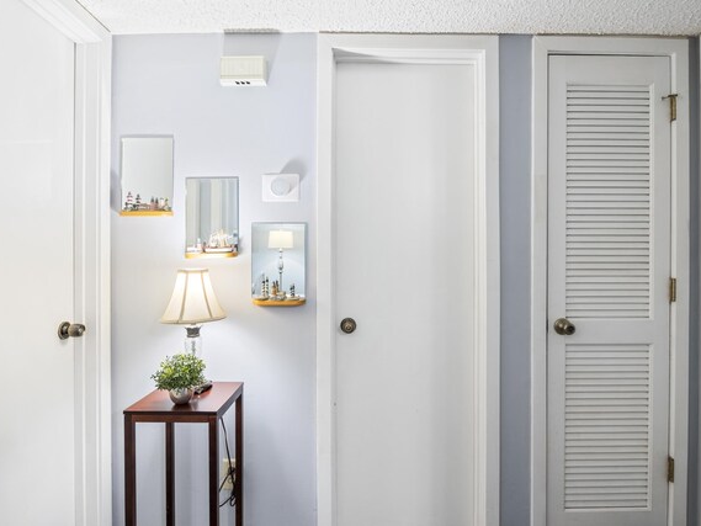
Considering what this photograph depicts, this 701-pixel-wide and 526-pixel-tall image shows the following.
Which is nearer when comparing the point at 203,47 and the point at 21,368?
the point at 21,368

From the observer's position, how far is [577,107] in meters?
1.88

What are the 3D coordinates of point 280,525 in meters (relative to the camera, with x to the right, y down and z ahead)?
(-0.29, 1.09, 1.82)

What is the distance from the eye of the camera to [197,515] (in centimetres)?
182

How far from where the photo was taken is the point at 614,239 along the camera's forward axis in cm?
189

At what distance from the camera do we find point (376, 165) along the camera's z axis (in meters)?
1.89

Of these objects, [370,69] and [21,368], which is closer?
[21,368]

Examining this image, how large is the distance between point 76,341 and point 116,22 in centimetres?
126

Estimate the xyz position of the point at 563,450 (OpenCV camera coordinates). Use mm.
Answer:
(891, 784, 1875)

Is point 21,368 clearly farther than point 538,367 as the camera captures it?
No

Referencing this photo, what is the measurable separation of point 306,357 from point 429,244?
71 cm

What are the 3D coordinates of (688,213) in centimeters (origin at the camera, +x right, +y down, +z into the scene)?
(139, -20, 186)

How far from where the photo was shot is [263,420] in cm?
183

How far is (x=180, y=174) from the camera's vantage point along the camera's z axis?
1.82m

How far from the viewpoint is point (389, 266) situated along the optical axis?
6.19ft

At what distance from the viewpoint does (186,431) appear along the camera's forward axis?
184 cm

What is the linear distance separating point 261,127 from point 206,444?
4.39 feet

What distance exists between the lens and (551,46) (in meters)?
1.85

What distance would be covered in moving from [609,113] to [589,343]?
97 centimetres

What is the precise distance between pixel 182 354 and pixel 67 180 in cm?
80

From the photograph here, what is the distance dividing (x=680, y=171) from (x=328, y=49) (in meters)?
1.54
